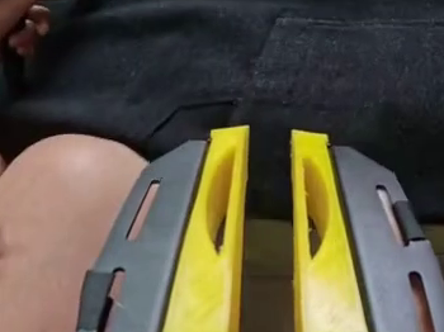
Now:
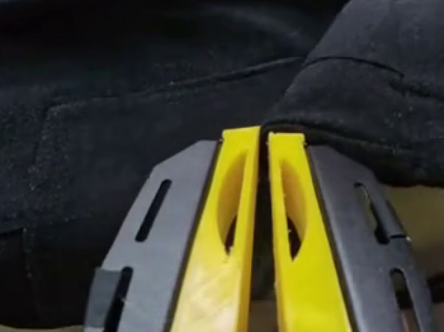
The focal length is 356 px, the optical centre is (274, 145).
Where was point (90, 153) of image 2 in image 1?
[316, 58]
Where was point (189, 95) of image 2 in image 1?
[409, 29]
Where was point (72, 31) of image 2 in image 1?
out of view
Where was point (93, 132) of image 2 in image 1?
[318, 43]
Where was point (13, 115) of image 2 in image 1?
[236, 21]
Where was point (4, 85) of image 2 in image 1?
out of view
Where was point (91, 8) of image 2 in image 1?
out of view
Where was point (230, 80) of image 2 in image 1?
out of view
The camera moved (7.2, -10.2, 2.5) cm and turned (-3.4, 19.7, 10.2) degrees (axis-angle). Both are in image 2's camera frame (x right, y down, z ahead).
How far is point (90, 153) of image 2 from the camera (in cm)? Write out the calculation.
Same point in image 1: (316, 58)
Lens distortion: too large to triangulate
Depth ≈ 28.6 cm
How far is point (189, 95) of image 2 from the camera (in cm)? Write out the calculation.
Same point in image 1: (409, 29)
Lens distortion: too large to triangulate
Depth ≈ 32.3 cm
